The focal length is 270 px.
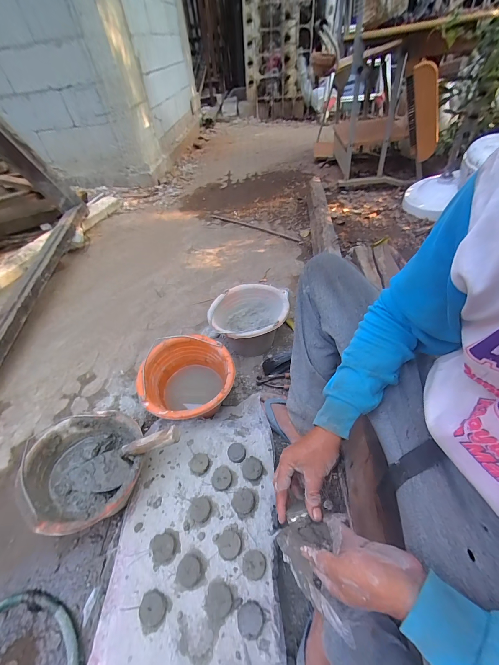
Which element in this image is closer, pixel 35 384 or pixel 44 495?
pixel 44 495

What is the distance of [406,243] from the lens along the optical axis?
135.8 centimetres

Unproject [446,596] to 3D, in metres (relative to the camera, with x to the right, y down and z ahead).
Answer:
(0.179, 0.239, 0.239)

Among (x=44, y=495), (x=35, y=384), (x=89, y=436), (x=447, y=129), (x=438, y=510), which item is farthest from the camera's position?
(x=447, y=129)

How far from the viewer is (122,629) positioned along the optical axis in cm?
45.9

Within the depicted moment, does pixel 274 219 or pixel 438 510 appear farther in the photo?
pixel 274 219

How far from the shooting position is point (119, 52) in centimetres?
177.2

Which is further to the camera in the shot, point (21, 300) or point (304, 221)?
point (304, 221)

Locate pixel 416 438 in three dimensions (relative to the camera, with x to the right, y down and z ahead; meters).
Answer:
(0.238, 0.151, 0.381)

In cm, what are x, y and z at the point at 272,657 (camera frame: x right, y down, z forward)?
(3.7, 52.5, 42.5)

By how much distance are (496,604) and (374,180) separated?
196.2 cm

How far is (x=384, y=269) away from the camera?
3.559 ft

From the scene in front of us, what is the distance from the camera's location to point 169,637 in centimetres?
45.0

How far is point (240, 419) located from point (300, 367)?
9.36 inches

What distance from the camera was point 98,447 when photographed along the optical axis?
0.663 metres

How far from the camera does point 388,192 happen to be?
1655mm

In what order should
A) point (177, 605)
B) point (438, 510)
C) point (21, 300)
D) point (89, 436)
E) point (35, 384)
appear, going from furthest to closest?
point (21, 300) → point (35, 384) → point (89, 436) → point (177, 605) → point (438, 510)

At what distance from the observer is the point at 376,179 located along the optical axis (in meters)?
1.705

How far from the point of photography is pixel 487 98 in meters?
1.346

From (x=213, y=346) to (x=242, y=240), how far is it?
0.913 m

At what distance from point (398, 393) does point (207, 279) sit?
102.2 centimetres

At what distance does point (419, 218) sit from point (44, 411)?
6.011 ft

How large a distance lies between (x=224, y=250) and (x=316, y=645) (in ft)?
4.686
